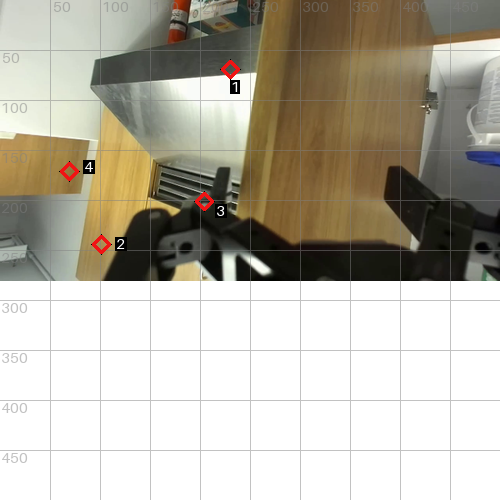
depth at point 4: 223.9 centimeters
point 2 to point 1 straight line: 107.9 centimeters
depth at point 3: 11.7 centimeters
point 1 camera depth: 46.3 centimeters
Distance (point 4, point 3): 255.4 centimeters
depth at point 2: 118.8 centimeters
